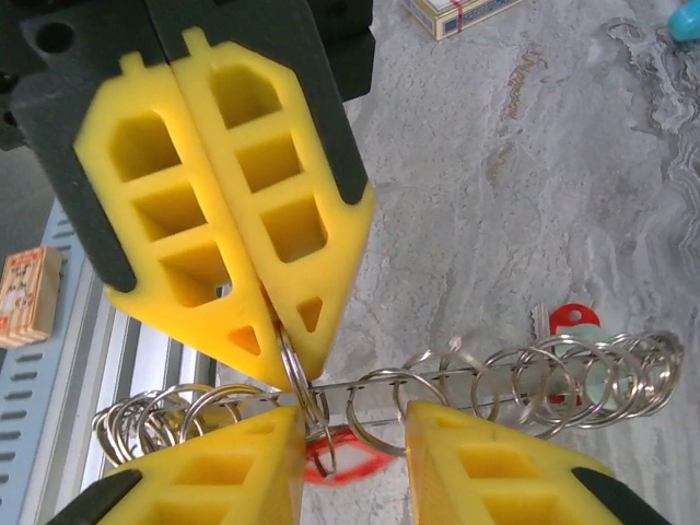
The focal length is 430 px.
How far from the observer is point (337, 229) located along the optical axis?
81 millimetres

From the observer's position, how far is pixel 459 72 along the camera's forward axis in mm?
294

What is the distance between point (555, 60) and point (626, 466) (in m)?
0.246

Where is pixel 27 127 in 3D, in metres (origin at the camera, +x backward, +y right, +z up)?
(-0.070, -0.054, 0.023)

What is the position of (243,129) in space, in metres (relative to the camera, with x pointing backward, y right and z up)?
(-0.075, -0.019, 0.024)

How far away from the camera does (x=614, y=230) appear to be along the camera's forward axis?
22.3 cm

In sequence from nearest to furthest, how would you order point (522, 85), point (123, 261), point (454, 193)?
point (123, 261)
point (454, 193)
point (522, 85)

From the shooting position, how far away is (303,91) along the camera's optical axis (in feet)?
0.250

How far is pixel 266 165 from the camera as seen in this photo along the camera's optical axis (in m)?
0.080

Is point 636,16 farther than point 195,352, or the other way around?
point 636,16

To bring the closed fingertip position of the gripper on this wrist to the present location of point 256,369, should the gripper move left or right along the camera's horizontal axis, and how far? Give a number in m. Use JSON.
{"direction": "left", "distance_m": 0.019}

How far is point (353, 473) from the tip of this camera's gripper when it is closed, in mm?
118

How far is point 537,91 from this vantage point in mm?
274

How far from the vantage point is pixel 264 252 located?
0.078m

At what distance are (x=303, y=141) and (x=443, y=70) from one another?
0.259 meters

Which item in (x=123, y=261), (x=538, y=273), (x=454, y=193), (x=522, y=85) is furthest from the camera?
(x=522, y=85)

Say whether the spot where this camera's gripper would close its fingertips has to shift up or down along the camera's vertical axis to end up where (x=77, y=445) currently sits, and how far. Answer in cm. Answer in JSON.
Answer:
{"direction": "down", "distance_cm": 6.2}

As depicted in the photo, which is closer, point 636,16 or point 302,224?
point 302,224

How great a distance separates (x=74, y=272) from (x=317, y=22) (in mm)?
252

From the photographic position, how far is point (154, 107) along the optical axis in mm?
72

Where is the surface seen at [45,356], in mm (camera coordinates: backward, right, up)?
(-254, -184, -56)

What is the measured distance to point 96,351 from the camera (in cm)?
24.9

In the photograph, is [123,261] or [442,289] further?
[442,289]

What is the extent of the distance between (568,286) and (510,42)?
0.187 meters

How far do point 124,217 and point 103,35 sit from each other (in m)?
0.031

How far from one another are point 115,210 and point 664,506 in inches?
8.58

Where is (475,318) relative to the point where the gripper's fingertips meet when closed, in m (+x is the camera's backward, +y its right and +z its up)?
(-0.123, 0.062, 0.007)
